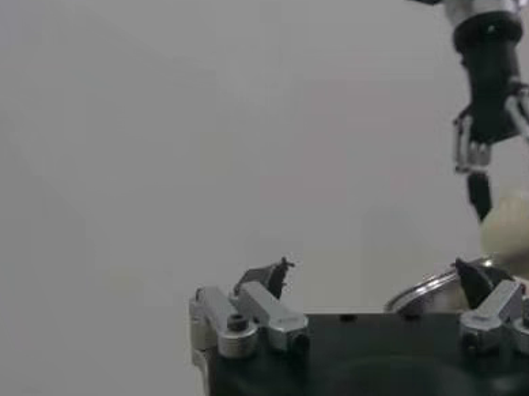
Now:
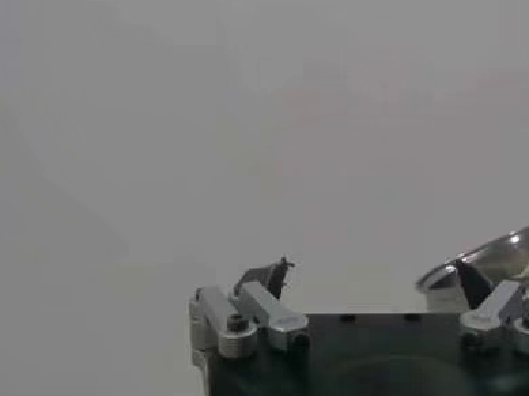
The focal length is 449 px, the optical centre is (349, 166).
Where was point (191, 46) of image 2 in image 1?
[176, 50]
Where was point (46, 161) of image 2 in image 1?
[19, 159]
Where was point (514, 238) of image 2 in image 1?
[490, 261]
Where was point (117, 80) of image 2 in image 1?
[98, 80]
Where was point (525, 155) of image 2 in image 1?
[508, 177]
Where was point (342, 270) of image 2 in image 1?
[317, 284]
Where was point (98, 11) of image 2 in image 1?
[83, 9]
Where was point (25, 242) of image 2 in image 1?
out of view
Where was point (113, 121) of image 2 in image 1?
[91, 122]
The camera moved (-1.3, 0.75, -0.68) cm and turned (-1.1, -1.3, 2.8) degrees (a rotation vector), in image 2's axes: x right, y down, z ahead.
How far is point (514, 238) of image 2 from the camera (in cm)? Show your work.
In image 1: (490, 261)
Lens distortion: small
Without the rotation = (490, 261) rotated by (1.1, 1.3, -2.8) degrees = (505, 245)
Shift in x = 505 − 514 = -9 px, too small to triangulate
Estimated depth ≈ 52.3 cm
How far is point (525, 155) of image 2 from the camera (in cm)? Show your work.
In image 1: (508, 177)
Lens distortion: small
Without the rotation = (508, 177) rotated by (1.1, 1.3, -2.8) degrees = (520, 160)
Shift in x = 520 − 525 = -5 px, too small to triangulate
Estimated depth ≈ 72.8 cm
